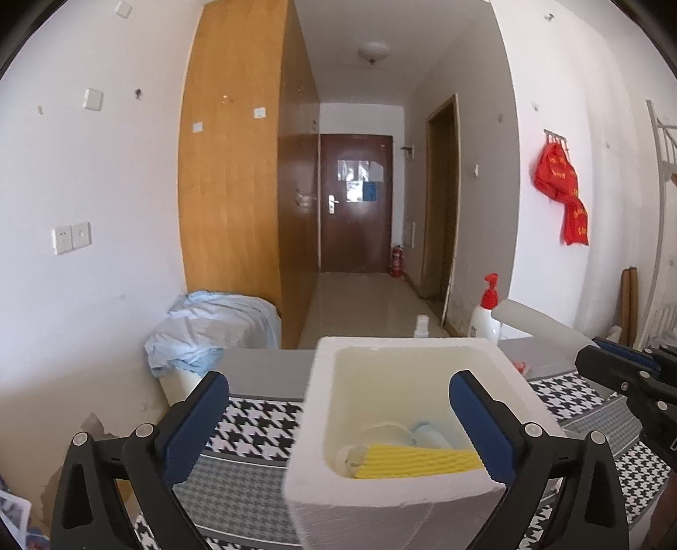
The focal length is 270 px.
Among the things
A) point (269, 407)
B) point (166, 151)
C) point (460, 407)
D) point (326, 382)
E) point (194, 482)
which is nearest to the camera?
point (460, 407)

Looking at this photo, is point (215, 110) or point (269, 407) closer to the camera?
point (269, 407)

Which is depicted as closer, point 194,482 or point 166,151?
point 194,482

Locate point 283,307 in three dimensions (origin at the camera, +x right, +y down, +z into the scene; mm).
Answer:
(-312, 179, 1484)

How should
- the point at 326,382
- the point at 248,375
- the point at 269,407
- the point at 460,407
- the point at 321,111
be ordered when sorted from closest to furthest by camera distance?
1. the point at 460,407
2. the point at 326,382
3. the point at 269,407
4. the point at 248,375
5. the point at 321,111

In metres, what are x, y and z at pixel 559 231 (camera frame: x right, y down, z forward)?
(1.313, -0.292, 1.188)

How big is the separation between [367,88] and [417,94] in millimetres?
626

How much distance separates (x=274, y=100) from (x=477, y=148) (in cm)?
135.6

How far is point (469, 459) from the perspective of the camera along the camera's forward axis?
19.3 centimetres

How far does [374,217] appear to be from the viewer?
149.17 inches

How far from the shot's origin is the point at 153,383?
3.276 feet

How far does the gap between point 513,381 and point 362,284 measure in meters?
3.273

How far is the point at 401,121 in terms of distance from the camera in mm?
3412

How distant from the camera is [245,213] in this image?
4.284 feet

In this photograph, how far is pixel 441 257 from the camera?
9.043 feet

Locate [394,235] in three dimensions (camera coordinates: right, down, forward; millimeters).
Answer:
(821, -583, 3853)

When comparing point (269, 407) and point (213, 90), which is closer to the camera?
point (269, 407)

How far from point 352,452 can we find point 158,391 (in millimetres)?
1270

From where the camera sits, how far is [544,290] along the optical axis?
1.287 meters

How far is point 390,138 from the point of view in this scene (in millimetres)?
3481

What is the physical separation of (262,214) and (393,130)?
303.8cm

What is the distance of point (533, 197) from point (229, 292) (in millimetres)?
1781

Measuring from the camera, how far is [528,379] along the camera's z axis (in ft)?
1.277
